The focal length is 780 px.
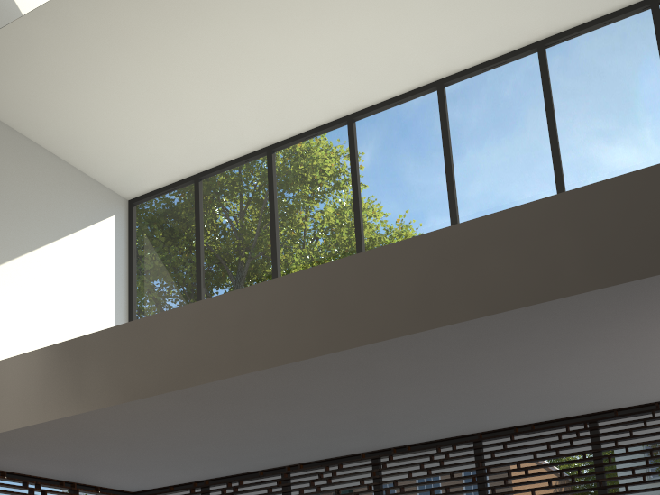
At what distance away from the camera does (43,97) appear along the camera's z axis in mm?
7149

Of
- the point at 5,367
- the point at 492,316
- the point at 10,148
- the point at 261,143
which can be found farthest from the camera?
the point at 261,143

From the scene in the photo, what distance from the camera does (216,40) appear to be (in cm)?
666

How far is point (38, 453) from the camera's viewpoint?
552cm

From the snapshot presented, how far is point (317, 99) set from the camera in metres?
7.36

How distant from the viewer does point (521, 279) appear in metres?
3.61

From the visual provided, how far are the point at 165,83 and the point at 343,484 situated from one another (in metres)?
3.66

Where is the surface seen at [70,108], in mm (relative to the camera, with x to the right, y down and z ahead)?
(-2236, -1145, 7290)

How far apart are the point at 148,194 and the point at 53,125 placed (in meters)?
1.29

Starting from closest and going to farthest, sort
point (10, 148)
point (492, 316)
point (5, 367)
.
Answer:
point (492, 316)
point (5, 367)
point (10, 148)

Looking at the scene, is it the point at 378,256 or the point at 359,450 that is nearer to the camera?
the point at 378,256

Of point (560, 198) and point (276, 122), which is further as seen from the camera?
point (276, 122)

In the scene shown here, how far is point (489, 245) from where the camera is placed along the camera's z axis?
3756mm

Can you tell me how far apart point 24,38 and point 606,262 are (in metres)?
4.95

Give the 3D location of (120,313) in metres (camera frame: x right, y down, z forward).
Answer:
(-2.10, 0.66, 7.94)

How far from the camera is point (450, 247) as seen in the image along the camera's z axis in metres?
3.85

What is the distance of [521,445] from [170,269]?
4082mm

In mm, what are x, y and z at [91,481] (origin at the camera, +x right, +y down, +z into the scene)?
(-2076, 1983, 6517)

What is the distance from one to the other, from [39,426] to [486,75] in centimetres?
457

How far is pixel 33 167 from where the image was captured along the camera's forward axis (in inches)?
297

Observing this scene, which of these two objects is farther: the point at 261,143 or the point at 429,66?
the point at 261,143

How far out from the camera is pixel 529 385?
4.67 metres

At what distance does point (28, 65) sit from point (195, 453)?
3.38m
